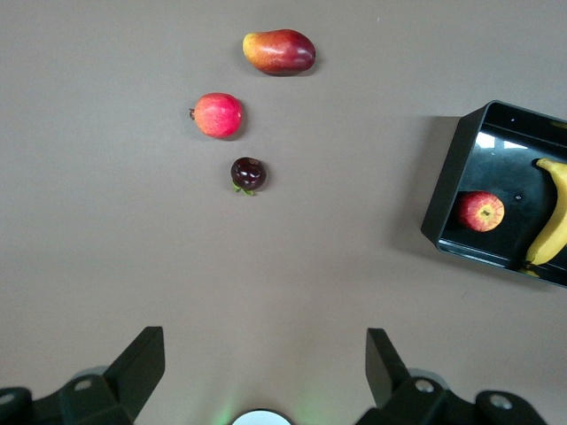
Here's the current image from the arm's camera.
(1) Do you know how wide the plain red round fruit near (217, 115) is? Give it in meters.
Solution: 0.085 meters
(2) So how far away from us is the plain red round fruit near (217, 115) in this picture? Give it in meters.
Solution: 0.554 meters
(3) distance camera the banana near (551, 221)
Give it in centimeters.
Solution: 60.8 centimeters
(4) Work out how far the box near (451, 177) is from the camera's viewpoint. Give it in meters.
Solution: 0.561 meters
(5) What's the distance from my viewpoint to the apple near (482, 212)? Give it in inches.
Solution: 22.3 inches
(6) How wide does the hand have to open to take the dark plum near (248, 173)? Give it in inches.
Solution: 2.4 inches
